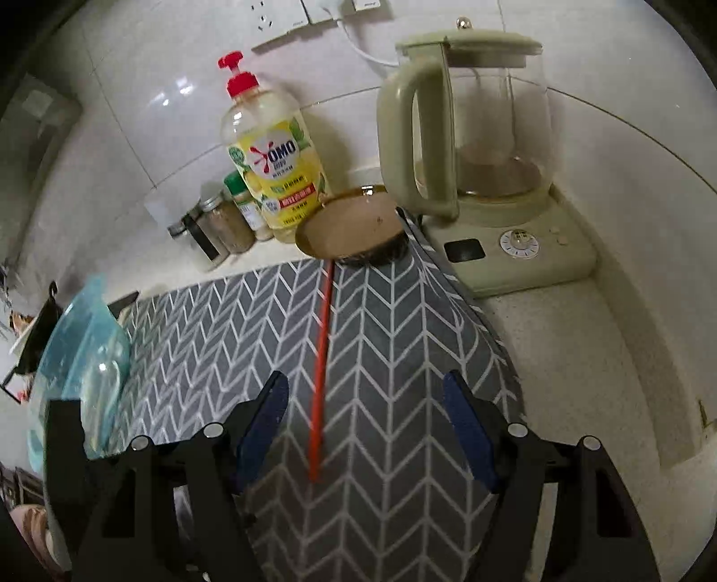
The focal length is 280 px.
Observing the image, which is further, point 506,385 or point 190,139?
point 190,139

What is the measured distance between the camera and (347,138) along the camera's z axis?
1.090 ft

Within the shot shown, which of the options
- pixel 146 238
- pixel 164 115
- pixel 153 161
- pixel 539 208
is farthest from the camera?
pixel 146 238

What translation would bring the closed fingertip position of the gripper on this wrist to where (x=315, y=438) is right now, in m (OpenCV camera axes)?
(-0.039, 0.067, 0.063)

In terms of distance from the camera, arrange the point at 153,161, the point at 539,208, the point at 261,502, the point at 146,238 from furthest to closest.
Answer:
the point at 146,238, the point at 153,161, the point at 539,208, the point at 261,502

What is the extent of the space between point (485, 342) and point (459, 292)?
0.143 feet

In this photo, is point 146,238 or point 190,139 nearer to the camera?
point 190,139

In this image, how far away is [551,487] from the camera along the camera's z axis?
4.84 inches

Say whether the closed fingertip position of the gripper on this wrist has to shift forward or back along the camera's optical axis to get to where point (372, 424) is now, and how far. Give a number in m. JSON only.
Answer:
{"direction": "forward", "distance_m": 0.060}

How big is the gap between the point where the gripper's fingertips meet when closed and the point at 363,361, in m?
0.096

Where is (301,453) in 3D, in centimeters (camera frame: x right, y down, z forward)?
(-4.8, 11.5, 18.6)

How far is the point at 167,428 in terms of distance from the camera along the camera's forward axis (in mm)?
224

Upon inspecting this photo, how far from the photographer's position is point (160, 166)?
1.082 ft

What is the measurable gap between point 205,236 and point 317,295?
20.0 centimetres

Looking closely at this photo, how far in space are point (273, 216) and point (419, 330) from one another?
0.234m

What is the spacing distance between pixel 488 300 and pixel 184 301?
39.8cm

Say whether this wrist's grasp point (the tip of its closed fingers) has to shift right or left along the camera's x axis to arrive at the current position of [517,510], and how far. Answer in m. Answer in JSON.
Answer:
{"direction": "right", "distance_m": 0.033}

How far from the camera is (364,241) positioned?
0.307 metres

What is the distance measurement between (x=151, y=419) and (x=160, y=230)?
0.384m

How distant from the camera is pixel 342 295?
27.6 centimetres

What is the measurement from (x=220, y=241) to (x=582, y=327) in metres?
0.457

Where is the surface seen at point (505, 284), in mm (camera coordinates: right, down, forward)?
(118, -17, 210)

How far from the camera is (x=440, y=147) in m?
0.184

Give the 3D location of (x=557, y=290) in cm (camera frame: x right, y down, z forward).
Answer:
(17.9, -1.2, 21.1)

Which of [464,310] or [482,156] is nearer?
[464,310]

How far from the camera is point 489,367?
0.188 m

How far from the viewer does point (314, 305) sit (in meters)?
0.278
